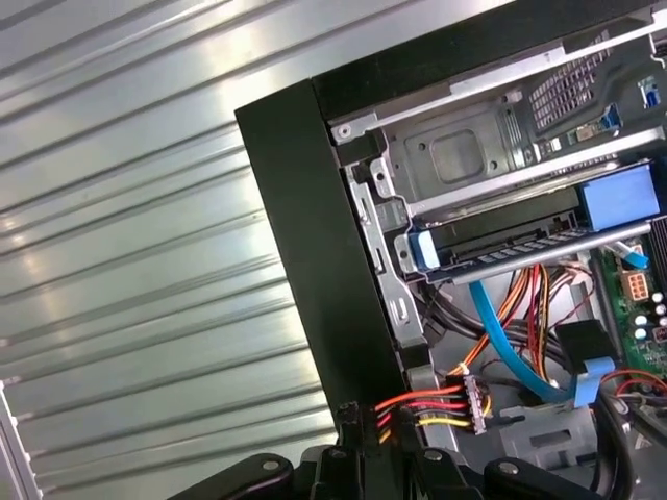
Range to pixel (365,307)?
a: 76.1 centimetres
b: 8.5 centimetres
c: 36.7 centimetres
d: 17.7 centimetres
d: 17.7 centimetres
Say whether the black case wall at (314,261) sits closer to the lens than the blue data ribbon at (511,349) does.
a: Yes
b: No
a: Yes
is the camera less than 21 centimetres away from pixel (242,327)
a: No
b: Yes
a: No
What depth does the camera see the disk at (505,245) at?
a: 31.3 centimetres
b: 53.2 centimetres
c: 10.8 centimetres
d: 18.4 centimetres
d: 18.4 centimetres
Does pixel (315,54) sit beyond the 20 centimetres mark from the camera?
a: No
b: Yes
b: Yes
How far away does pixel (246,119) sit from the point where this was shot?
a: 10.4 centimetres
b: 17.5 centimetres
b: 17.5 centimetres
